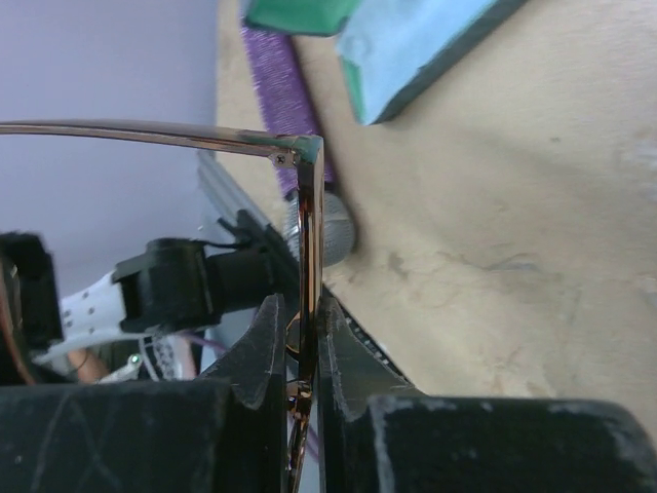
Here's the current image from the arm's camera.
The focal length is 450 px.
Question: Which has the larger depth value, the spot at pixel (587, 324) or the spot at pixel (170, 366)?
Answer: The spot at pixel (170, 366)

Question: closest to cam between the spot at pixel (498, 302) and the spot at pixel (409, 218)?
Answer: The spot at pixel (498, 302)

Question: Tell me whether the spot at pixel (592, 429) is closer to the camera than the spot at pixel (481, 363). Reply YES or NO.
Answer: YES

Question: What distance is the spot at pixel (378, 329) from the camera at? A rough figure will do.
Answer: ~33 cm

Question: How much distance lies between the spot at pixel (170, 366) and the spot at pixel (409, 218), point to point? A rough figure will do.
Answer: ~116 cm

